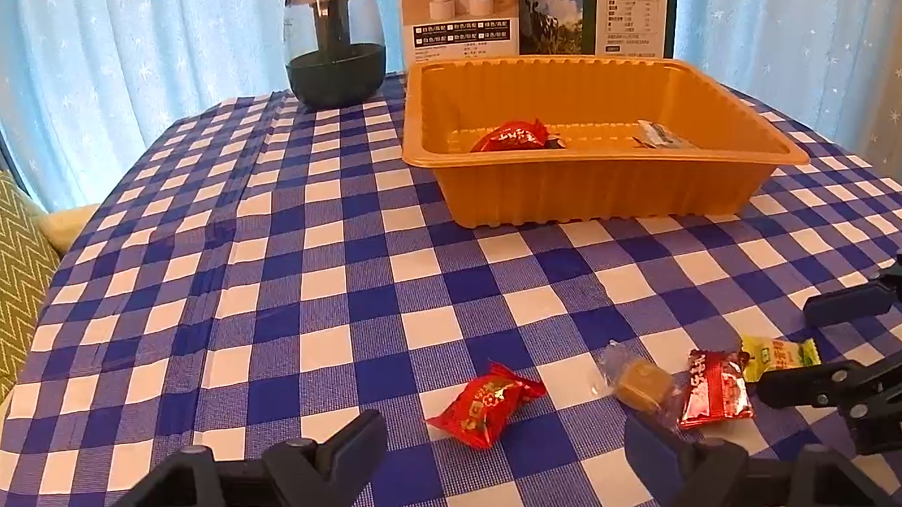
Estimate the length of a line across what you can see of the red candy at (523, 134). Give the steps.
Physical size ≈ 4.9 cm
Endpoints: (482, 137), (547, 133)
Apparent size = √((547 - 482)² + (137 - 133)²) = 65 px
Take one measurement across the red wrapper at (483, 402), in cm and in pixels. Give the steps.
Physical size ≈ 2.3 cm
Endpoints: (466, 384), (504, 424)
Apparent size = √((504 - 466)² + (424 - 384)²) = 55 px
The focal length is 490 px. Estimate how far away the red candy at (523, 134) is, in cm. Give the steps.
Distance from the camera = focal length · physical size / apparent size = 490 · 4.9 / 65 = 36.9 cm
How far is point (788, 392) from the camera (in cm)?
18.7
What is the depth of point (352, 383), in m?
0.218
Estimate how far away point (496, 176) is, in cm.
27.1
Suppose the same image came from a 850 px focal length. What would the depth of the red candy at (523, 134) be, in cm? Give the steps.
Distance from the camera = focal length · physical size / apparent size = 850 · 4.9 / 65 = 64.1 cm
